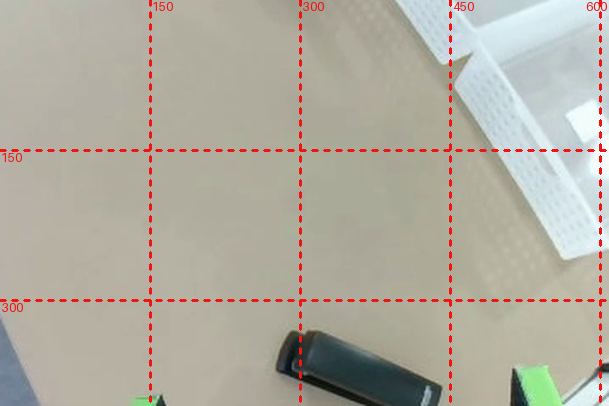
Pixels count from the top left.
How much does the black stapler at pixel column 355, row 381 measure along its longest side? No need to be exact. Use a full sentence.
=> The overall length of the black stapler at pixel column 355, row 381 works out to 0.12 m.
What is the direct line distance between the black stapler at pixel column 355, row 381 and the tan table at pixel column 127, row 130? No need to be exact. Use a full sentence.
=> The direct distance between the black stapler at pixel column 355, row 381 and the tan table at pixel column 127, row 130 works out to 0.26 m.
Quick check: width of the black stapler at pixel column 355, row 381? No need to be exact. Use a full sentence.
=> A grasp on the black stapler at pixel column 355, row 381 requires a jaw opening of about 0.04 m.
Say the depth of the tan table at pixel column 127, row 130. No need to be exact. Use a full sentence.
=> From the lens, the tan table at pixel column 127, row 130 is about 0.48 m away.
